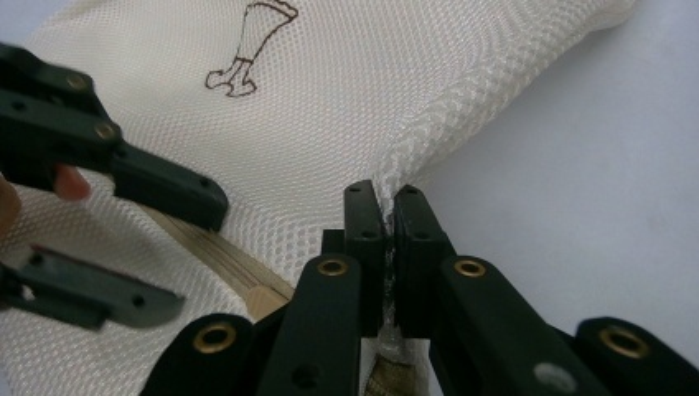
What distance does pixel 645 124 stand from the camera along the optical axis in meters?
0.169

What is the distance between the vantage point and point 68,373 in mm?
110

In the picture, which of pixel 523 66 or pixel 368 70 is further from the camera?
pixel 368 70

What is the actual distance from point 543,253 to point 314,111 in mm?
131

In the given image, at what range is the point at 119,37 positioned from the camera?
27.3cm

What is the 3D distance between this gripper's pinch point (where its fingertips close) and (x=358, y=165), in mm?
62

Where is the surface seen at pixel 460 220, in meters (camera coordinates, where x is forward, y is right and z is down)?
(0.157, 0.049, 0.010)

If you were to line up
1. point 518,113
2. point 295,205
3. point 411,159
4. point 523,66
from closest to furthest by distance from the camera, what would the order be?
point 411,159, point 523,66, point 295,205, point 518,113

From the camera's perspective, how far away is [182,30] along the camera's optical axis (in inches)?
10.23

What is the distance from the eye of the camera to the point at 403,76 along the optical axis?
183 millimetres

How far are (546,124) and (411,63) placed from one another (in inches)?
2.91

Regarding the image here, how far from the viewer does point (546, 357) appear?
49mm

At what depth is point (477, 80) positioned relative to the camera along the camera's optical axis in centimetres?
12.2

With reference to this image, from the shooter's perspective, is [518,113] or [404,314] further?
[518,113]

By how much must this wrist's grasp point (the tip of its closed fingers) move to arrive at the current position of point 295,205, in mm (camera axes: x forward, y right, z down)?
(42, -32, -3)

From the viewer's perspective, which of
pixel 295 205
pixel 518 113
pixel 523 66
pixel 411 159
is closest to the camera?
pixel 411 159

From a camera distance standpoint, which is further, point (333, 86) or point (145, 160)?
point (333, 86)

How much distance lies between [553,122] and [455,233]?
0.080 meters

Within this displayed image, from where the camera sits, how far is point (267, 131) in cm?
19.6

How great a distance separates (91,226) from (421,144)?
0.158m

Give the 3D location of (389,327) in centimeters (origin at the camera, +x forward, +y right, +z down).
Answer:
(8.6, 1.0, 3.1)

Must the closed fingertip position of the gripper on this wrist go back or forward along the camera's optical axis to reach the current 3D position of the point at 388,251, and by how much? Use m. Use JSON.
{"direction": "back", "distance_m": 0.023}

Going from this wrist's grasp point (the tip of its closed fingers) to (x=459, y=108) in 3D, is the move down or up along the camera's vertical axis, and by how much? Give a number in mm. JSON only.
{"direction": "up", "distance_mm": 36}

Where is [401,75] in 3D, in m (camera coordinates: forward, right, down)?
(0.184, 0.027, -0.063)

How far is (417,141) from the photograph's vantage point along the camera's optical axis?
11.1 centimetres

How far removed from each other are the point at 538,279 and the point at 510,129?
7.7 cm

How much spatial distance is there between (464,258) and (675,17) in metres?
0.237
